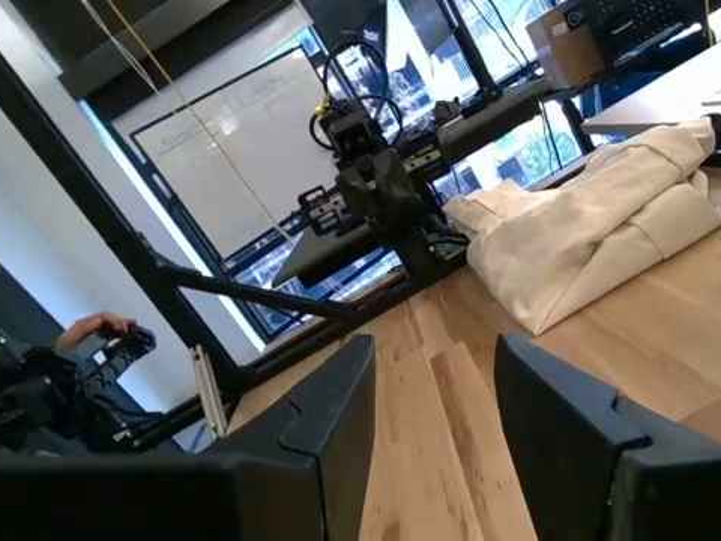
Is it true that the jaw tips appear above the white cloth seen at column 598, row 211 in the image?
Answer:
no
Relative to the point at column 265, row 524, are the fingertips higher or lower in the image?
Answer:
higher
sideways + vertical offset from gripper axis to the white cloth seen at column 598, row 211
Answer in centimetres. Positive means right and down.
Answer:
19.4, 5.8
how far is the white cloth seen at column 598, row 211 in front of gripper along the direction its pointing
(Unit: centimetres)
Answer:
38.4
